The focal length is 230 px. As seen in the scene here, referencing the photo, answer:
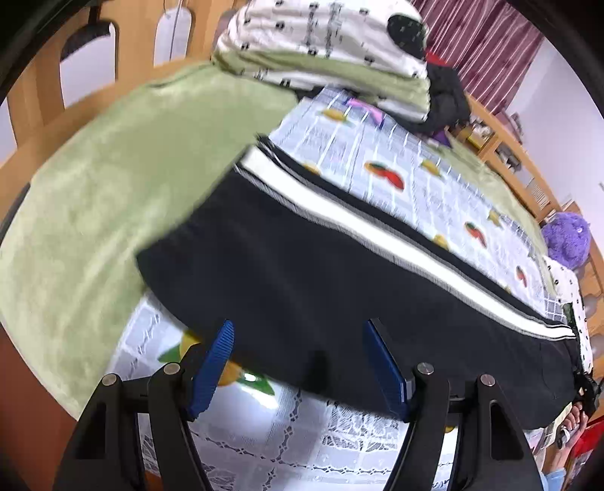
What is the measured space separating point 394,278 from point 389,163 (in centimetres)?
26.7

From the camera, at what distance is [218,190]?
220mm

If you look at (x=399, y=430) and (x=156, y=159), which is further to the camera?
(x=156, y=159)

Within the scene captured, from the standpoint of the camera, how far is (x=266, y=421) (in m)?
0.138

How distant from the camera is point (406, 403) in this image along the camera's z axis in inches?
2.44

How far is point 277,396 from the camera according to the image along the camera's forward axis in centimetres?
15.0

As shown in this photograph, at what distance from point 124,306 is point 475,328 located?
0.388m

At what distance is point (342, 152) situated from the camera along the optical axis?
0.357 metres

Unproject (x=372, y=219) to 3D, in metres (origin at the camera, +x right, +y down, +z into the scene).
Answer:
(0.089, -0.050, 0.263)

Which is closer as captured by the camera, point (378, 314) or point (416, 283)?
point (378, 314)

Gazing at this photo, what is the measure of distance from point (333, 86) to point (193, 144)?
41.7 cm

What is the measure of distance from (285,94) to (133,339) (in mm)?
577

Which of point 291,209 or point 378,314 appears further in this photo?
point 291,209

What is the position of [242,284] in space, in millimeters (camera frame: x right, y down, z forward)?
(-43, 18, 177)

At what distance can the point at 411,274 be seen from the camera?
0.241 m

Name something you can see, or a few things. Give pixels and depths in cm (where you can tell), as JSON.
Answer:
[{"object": "black pants", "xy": [302, 272], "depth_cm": 20.1}, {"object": "maroon curtain", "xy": [487, 41]}]

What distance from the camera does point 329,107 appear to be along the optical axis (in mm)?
429

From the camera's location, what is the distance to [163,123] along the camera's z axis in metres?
0.279
